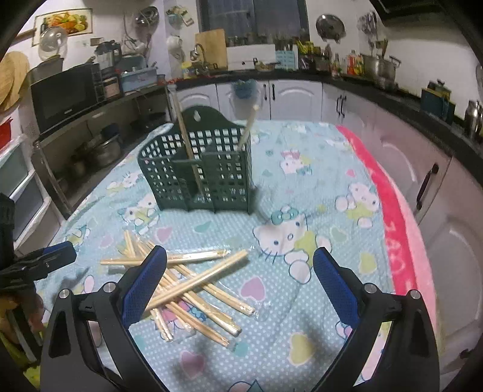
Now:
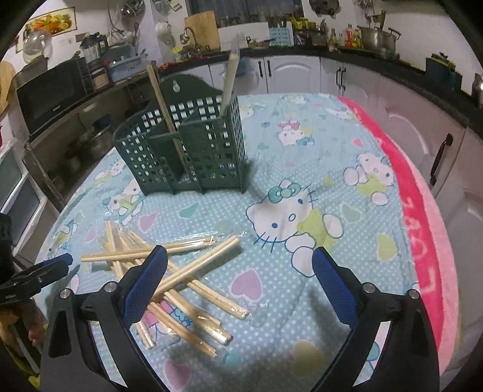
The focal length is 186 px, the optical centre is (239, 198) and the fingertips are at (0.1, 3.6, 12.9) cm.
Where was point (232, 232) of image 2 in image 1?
[241, 247]
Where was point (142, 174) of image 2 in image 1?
[160, 191]
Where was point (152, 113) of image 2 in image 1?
[172, 136]
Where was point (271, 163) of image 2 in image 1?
[274, 190]
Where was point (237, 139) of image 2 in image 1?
[248, 169]
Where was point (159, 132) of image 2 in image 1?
[181, 157]
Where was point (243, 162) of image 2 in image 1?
[250, 188]
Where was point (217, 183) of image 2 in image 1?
[228, 205]
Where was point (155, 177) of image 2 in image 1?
[172, 195]
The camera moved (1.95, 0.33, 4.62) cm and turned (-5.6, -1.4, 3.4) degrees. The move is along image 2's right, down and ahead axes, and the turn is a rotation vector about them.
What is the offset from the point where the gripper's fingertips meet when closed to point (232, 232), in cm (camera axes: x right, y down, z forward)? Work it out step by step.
In image 1: (241, 247)
Lens distortion: small
Corrected for the turn = (241, 247) rotated by (5.6, 1.4, -3.4) degrees = (248, 228)
Disparity in x = 248 − 232 = 16 px
Pixels from centre = 248 − 239 = 9 px
Depth = (focal length × move right − pixels from centre × move ahead) ÷ disparity = (186 × 1.95 − 9 × 4.62) ÷ 16 = (362.7 − 41.58) ÷ 16 = 321.12 ÷ 16 = 20.1 cm
Right of the camera = (x − centre x) × depth ÷ focal length = (232 − 239) × 20.1 ÷ 186 = -0.8 cm
Down from the camera = (y − centre y) × depth ÷ focal length = (232 − 198) × 20.1 ÷ 186 = 3.7 cm
From the fingertips = (right, down, depth) − fingertips = (-0.8, 3.7, 20.1) − (0.1, 3.6, 12.9) = (-0.9, 0.1, 7.2) cm
If I closed now, would that point be between the fingertips? no
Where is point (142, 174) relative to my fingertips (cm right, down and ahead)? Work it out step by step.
In image 1: (160, 191)
Lens distortion: too large to triangulate
Depth by eye ≈ 25.8 cm
Right of the camera ≈ -15.0 cm
Down from the camera ≈ -3.7 cm
From the fingertips = (right, down, depth) − fingertips = (-15.0, -3.7, 25.8) − (0.1, 3.6, 12.9) = (-15.1, -7.3, 12.9) cm
If I closed now, would that point be between the fingertips? no
